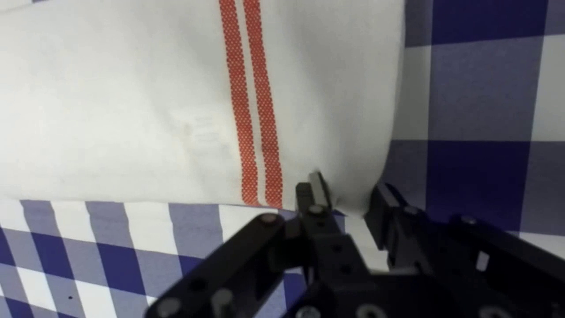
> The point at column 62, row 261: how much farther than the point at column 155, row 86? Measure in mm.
96
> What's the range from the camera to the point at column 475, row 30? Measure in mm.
136
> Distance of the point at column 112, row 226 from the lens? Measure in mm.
251
